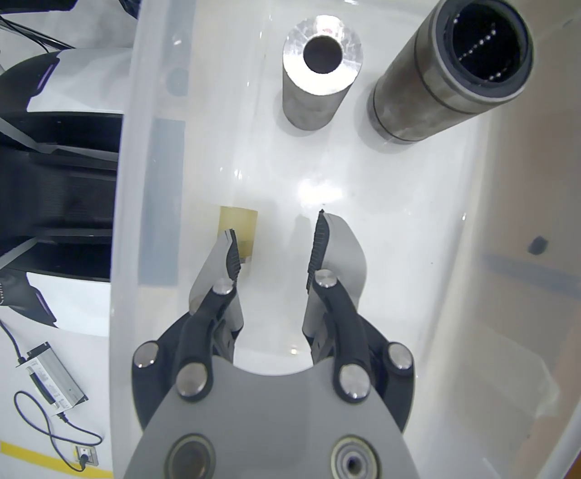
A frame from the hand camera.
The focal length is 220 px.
If I'm looking through this camera, how far away is point (236, 124)?
A. 14.9 cm B. 8.4 cm C. 45.9 cm D. 26.1 cm

A

Estimate depth: point (469, 177).
A. 9.5 cm B. 6.1 cm C. 23.0 cm D. 14.8 cm

D

Depth-wise, which is further back, the dark linear bearing at (450, 67) or point (212, 61)?
A. the dark linear bearing at (450, 67) B. point (212, 61)

B

